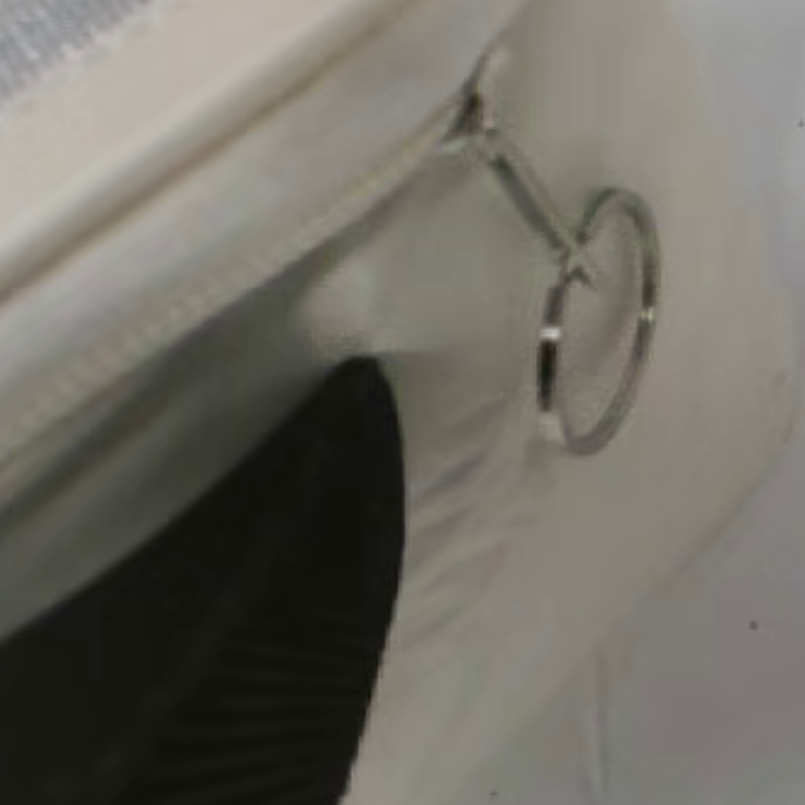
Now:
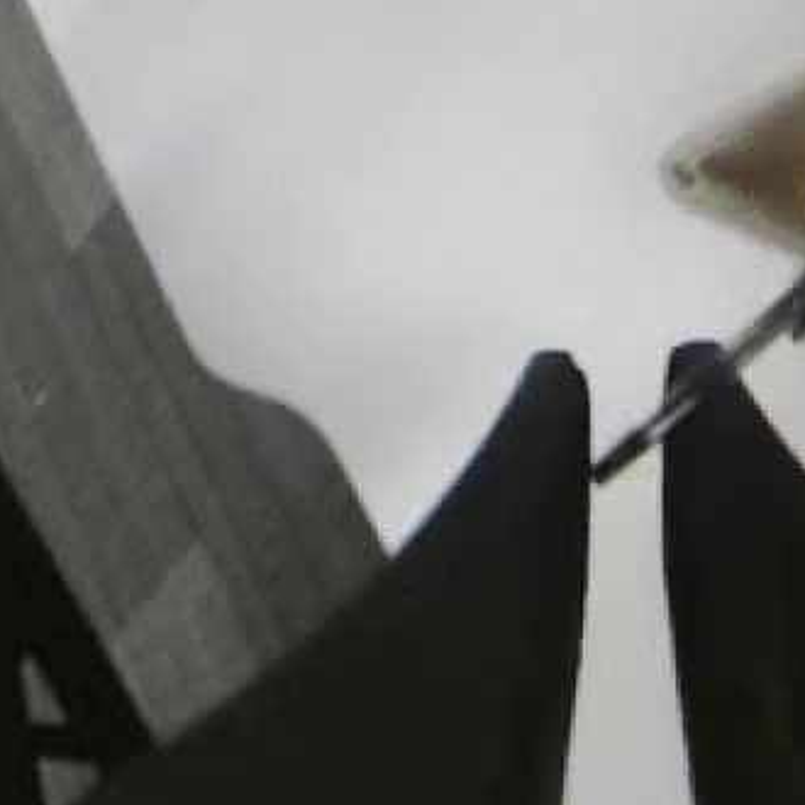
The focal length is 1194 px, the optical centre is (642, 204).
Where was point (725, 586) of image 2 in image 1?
on the gripper
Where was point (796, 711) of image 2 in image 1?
on the gripper
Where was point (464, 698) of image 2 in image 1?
on the gripper
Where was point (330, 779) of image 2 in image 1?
on the gripper
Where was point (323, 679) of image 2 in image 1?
on the gripper
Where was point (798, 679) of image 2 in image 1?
on the gripper
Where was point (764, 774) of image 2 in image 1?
on the gripper
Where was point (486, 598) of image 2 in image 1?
on the gripper
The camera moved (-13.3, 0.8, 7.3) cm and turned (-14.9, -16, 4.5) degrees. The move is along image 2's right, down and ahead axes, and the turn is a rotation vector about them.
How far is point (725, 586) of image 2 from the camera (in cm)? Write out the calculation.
In image 1: it moves with the camera, so can't triangulate
Estimated depth ≈ 8.0 cm
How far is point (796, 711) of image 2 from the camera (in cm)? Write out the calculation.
In image 1: it moves with the camera, so can't triangulate
Estimated depth ≈ 6.5 cm
